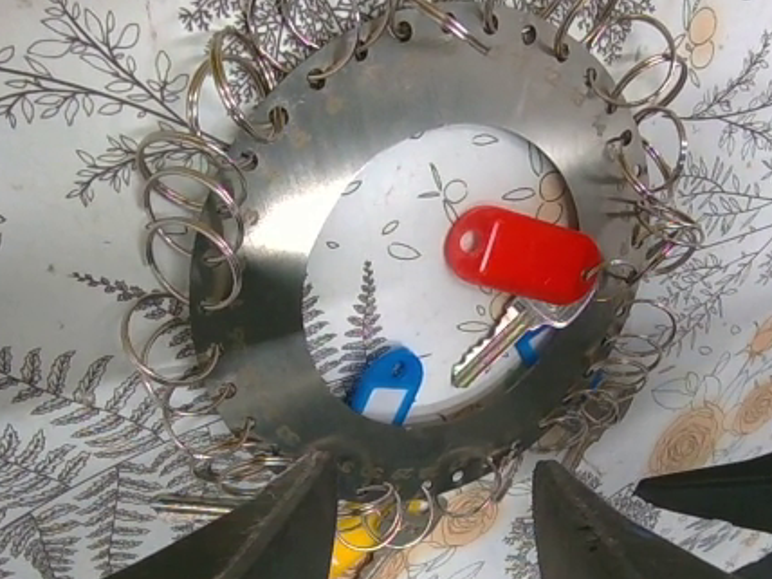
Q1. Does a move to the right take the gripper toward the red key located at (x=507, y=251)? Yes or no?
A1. yes

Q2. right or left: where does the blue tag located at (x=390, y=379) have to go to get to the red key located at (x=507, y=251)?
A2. right

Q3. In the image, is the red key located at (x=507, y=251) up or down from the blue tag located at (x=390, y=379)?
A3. up

